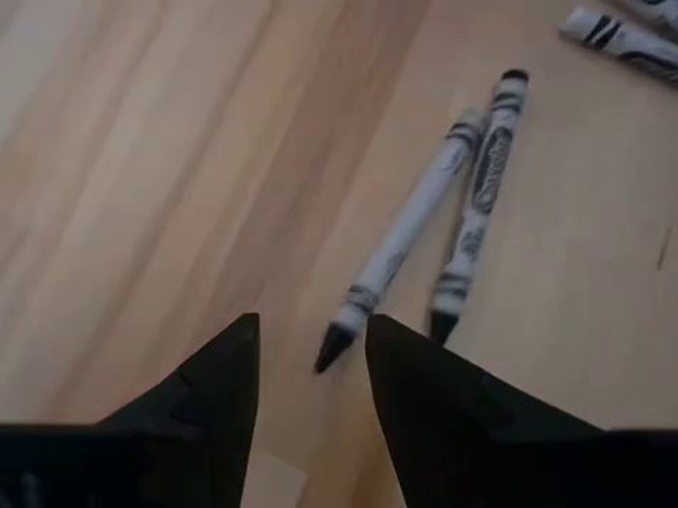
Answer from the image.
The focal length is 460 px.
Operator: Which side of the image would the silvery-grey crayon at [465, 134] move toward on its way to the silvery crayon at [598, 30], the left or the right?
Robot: right
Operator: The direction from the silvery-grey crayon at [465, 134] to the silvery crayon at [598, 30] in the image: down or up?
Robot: up
